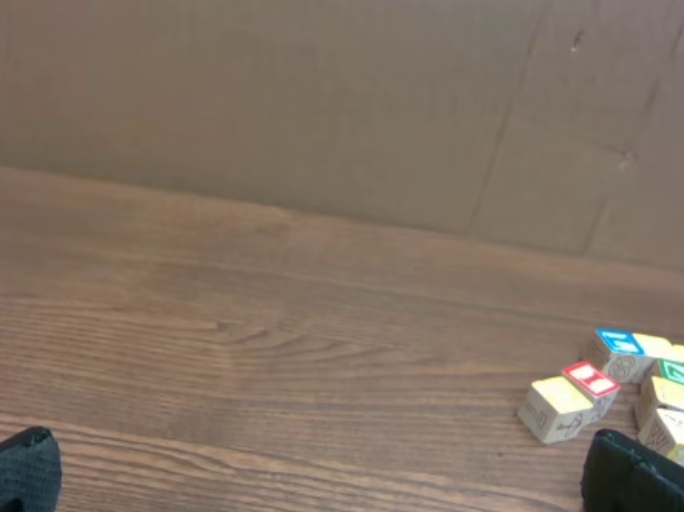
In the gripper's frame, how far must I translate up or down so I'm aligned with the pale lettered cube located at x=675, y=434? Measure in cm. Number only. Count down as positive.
+15.6

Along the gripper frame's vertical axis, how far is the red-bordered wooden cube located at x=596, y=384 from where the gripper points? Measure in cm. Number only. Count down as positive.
+14.7

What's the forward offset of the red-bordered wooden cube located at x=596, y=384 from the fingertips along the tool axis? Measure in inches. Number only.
8.2

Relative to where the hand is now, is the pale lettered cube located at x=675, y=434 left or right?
right

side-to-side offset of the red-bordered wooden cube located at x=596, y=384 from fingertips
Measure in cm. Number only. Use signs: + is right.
+19.6

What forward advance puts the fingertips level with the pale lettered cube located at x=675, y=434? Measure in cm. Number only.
17.0

